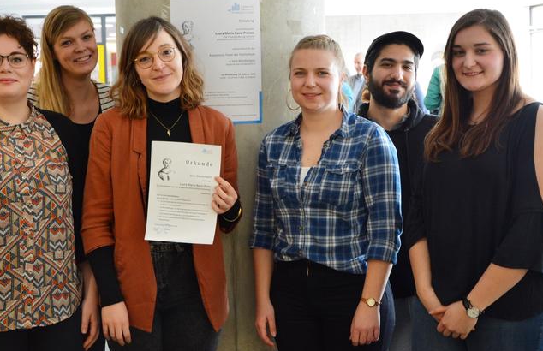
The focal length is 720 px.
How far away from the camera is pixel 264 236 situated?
2.62 m

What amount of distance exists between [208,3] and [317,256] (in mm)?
1134

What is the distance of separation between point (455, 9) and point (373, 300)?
21062 millimetres

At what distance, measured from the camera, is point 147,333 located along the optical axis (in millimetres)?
2392

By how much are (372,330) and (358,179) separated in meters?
0.51

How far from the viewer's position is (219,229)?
2.53 meters

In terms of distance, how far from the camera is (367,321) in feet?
7.88

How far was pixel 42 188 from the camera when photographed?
226 cm

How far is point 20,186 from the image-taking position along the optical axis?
223 cm

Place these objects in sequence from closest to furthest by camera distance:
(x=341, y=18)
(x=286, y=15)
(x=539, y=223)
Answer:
(x=539, y=223) < (x=286, y=15) < (x=341, y=18)

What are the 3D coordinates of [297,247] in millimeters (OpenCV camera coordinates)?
(89, 247, 2450)

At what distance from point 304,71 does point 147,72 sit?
547 millimetres

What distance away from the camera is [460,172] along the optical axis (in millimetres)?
2216

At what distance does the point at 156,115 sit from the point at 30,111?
42 centimetres

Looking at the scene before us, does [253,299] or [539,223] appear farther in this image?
[253,299]

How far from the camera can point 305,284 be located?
246 cm

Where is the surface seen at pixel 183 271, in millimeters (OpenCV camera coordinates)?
(-298, 326, 2417)

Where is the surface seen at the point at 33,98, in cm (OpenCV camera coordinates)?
(-101, -33, 301)

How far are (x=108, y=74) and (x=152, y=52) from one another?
1957 cm

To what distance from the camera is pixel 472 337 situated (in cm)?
225

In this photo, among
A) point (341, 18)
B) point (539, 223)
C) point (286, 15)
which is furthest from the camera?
point (341, 18)

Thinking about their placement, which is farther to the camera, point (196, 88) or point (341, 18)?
point (341, 18)

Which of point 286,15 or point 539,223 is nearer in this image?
point 539,223
